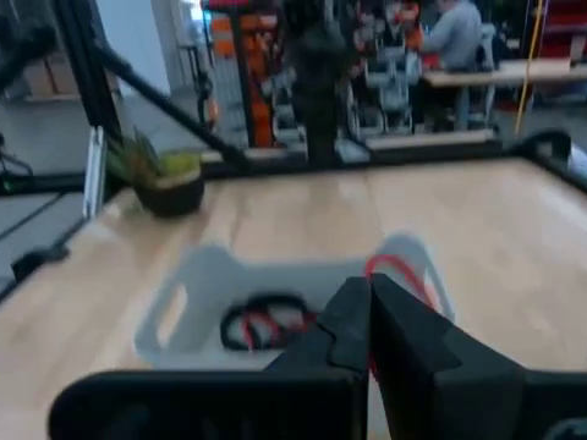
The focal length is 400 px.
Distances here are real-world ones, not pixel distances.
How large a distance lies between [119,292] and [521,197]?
534 millimetres

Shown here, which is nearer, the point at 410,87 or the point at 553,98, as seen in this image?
the point at 410,87

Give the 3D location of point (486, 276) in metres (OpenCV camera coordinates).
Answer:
(0.197, 0.058, 0.390)

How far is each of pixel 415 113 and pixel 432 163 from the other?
1733mm

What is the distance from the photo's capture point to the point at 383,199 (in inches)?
22.73

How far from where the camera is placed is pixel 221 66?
2.546 m

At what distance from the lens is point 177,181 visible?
55.7 cm

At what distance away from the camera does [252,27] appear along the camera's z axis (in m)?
2.312

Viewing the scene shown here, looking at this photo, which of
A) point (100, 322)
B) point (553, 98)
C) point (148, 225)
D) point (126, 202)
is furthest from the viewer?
point (553, 98)

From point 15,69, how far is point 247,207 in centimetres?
43.6

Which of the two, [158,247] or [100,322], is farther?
[158,247]

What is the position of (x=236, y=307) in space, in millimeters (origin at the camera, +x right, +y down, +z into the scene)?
(-49, 77, 355)

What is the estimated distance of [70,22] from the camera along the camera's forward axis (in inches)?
23.81

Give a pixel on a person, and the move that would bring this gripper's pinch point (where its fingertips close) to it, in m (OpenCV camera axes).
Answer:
(455, 25), offset (0.902, -1.130, 2.069)

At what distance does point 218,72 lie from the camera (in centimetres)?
257.2

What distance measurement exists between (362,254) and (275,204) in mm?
193

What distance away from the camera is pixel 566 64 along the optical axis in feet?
7.378

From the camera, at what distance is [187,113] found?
675 mm
